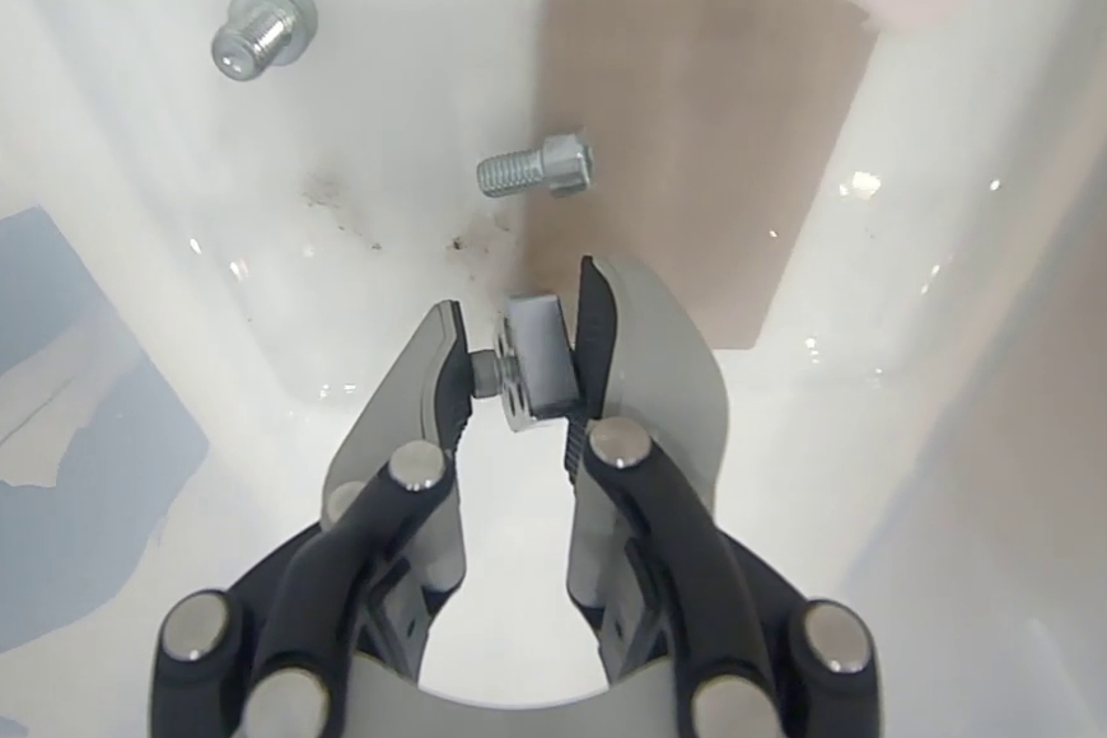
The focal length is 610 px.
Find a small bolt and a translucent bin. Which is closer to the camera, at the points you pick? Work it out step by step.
Small bolt: at (564, 164), depth ~ 11.4 cm
Translucent bin: at (1069, 298), depth ~ 14.3 cm
Depths: 11.4 < 14.3
Answer: small bolt
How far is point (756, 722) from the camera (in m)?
0.056
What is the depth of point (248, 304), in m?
0.142
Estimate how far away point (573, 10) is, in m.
0.104
